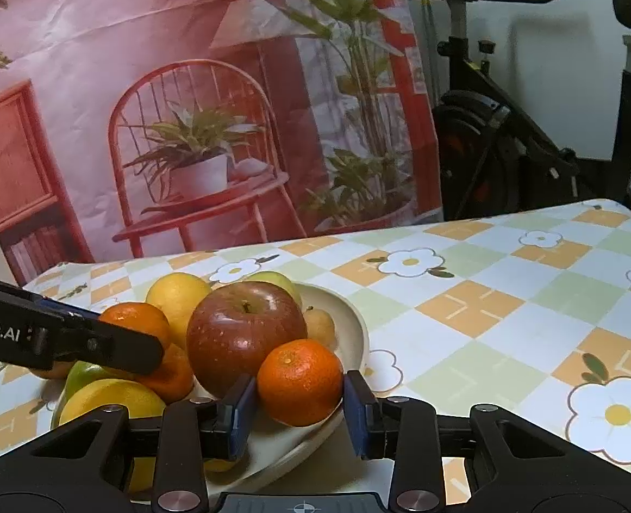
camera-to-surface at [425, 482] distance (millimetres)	59
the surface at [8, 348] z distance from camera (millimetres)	96
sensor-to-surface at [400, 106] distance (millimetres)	1120
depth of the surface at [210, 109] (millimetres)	901
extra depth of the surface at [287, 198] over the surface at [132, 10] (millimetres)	304
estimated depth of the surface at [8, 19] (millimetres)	607
